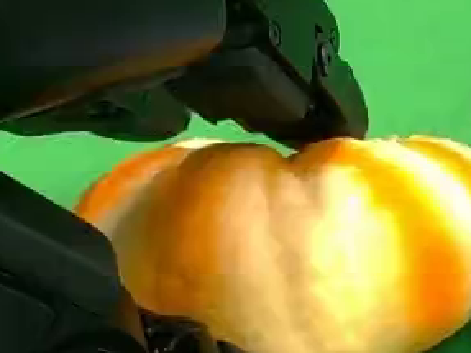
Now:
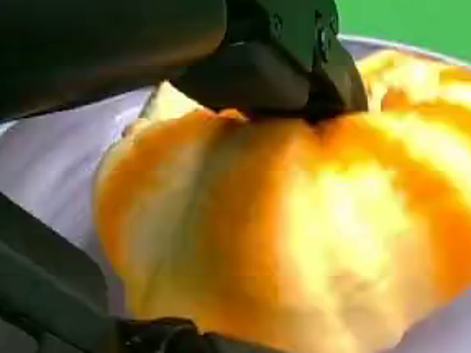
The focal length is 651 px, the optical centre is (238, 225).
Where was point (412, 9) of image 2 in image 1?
out of view
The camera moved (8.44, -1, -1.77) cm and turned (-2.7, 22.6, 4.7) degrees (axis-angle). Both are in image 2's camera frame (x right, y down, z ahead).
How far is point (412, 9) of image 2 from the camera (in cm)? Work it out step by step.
In image 1: out of view, so can't triangulate
Depth ≈ 32.0 cm
